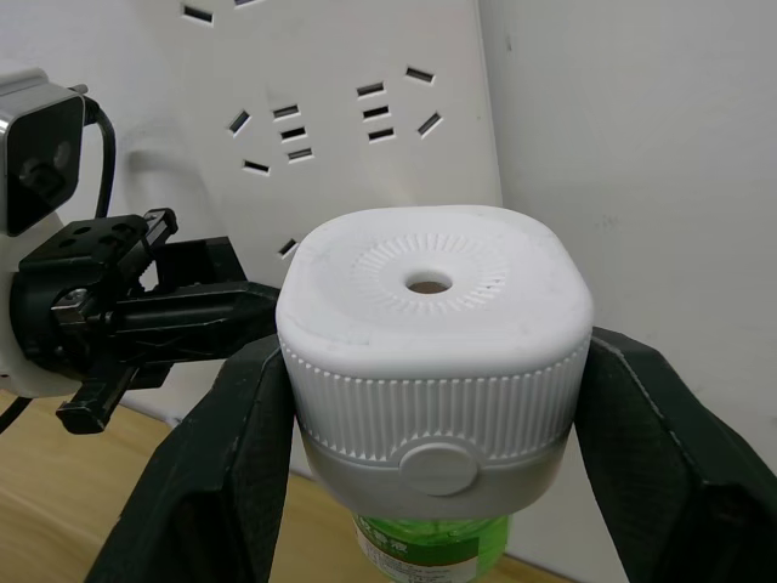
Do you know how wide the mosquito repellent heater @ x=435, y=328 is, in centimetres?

Around 5.0 cm, I'd say.

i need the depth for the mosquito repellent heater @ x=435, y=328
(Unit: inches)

Depth: 2.9 in.

